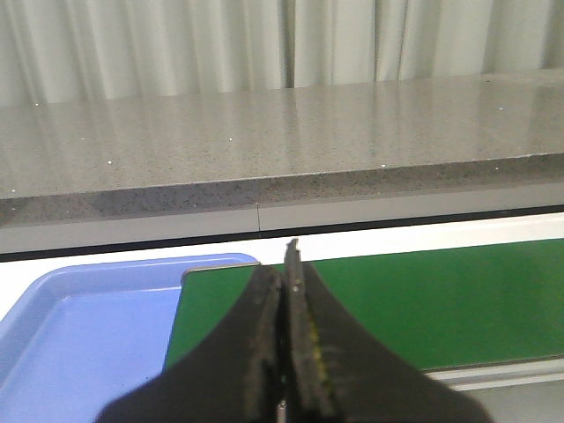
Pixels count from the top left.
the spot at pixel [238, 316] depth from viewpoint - 8.9 centimeters
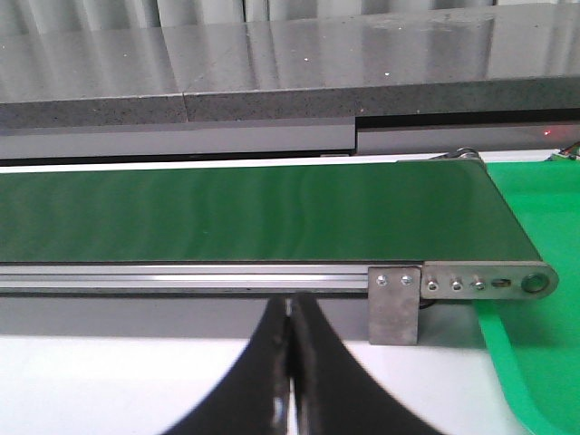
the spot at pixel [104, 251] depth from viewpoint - 33.0 centimeters
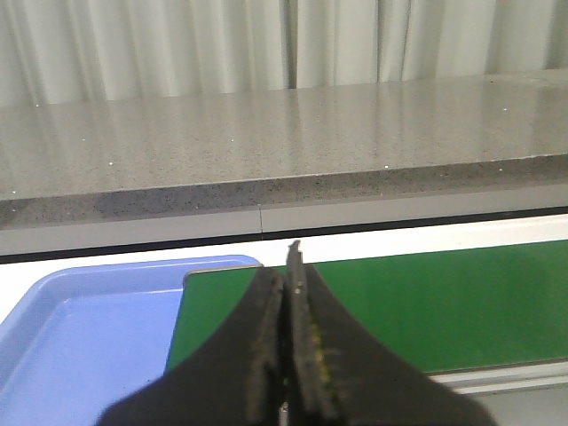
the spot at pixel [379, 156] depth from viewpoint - 63.4 centimeters
